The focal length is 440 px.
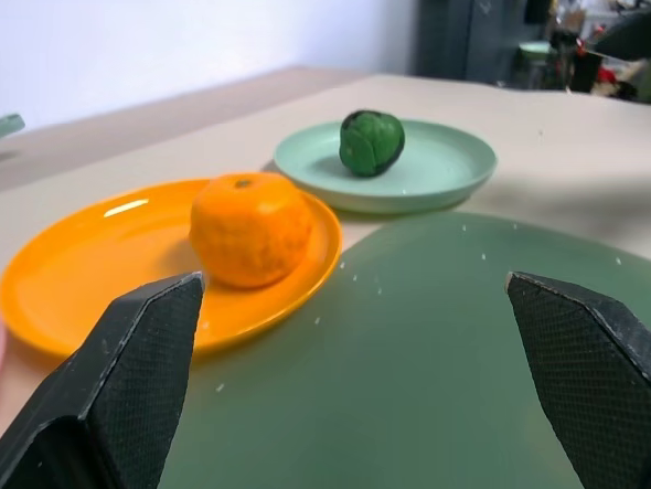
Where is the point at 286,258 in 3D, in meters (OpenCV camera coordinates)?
(-0.022, 0.008, 0.246)

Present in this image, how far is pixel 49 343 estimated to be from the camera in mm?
193

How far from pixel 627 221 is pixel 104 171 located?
464 mm

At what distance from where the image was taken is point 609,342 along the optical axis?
6.7 cm

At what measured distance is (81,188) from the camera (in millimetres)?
401

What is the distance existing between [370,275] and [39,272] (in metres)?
0.202

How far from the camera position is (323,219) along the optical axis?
291 millimetres

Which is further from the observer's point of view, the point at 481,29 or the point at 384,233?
the point at 481,29

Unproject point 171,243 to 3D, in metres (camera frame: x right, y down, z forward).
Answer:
(-0.107, -0.001, 0.298)

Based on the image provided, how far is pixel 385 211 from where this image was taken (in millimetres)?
323

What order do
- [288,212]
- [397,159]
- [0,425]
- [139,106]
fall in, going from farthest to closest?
[139,106] > [397,159] > [288,212] > [0,425]

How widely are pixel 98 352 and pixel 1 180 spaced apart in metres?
0.481

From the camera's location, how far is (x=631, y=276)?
0.828 ft

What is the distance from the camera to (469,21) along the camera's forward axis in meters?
1.071

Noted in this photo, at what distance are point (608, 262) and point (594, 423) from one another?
0.763ft

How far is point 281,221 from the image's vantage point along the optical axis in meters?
0.237

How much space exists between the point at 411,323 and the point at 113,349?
0.179m

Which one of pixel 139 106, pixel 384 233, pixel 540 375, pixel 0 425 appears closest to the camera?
pixel 540 375

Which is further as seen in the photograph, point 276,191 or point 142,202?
point 142,202

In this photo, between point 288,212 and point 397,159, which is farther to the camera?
point 397,159

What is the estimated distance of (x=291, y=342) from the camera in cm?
21.4

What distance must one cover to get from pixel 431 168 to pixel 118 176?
11.98 inches

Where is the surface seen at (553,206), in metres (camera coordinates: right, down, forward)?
(0.175, -0.029, 0.335)
